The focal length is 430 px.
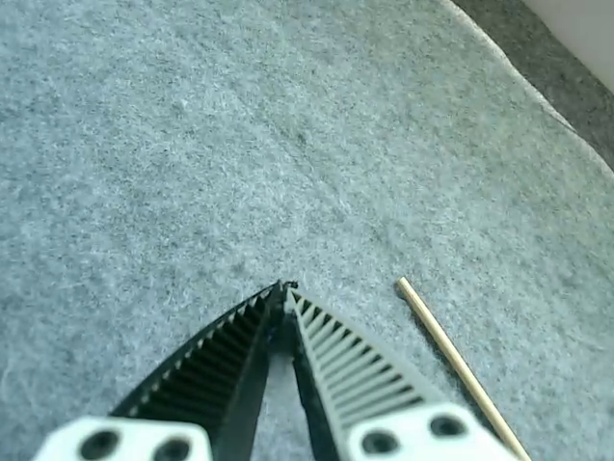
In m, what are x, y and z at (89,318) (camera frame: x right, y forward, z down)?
(-0.076, 0.153, 0.031)

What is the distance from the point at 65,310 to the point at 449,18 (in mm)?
317

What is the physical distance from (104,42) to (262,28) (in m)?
0.09

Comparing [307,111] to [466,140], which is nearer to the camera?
[307,111]

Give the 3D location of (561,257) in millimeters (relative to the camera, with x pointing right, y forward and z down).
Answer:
(152, 260, 16)

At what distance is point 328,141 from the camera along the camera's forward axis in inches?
9.02

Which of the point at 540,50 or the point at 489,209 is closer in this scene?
the point at 489,209

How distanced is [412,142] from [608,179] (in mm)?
169

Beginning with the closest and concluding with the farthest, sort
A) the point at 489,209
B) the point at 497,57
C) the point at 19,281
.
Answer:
the point at 19,281
the point at 489,209
the point at 497,57

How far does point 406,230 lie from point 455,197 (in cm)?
4.5

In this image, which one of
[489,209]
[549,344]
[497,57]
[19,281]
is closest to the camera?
[19,281]

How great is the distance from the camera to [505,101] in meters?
0.31

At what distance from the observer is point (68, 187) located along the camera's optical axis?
170 mm

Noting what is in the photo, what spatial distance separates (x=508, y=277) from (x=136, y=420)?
0.21 metres

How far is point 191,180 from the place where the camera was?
0.623 ft

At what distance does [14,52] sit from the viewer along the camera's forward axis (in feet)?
0.61

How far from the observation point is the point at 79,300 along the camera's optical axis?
154mm

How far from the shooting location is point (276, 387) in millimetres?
166

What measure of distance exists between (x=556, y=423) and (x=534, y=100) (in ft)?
0.74

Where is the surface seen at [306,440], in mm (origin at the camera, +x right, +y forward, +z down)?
(0, 163, 78)

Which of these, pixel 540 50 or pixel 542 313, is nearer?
pixel 542 313

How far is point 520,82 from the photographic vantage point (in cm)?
32.5

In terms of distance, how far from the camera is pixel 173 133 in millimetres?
197
